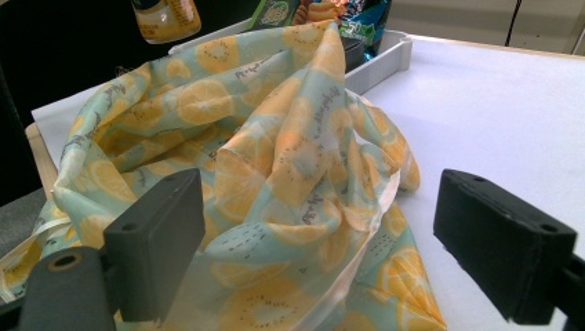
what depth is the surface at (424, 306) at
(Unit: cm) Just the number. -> 13.5
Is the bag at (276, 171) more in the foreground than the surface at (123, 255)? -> no
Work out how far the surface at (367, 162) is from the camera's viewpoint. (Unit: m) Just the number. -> 0.172
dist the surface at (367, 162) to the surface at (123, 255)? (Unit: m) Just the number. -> 0.136
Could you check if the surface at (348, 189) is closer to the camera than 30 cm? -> yes
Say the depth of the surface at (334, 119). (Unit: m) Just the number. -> 0.144
